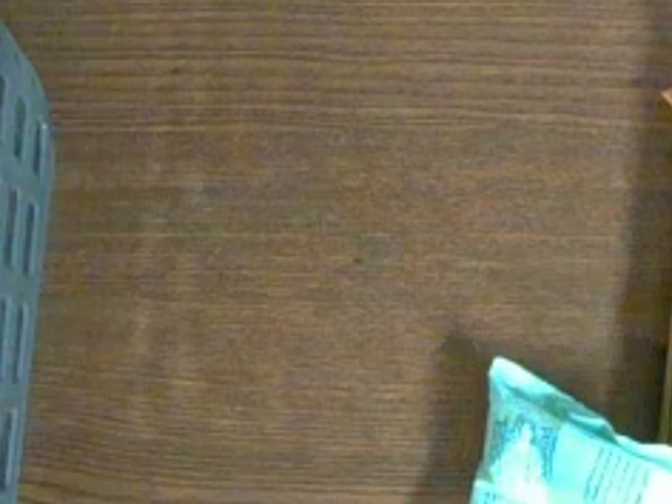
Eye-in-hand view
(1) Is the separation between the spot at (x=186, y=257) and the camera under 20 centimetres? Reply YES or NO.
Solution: NO
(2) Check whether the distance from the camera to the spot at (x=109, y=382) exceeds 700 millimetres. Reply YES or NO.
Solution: NO
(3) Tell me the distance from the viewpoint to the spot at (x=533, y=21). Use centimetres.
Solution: 38.4 centimetres
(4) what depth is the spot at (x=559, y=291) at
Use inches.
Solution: 14.4 inches
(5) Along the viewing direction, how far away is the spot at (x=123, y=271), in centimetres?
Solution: 37.7 centimetres
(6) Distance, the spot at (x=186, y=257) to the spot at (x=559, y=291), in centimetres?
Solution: 14.9 centimetres
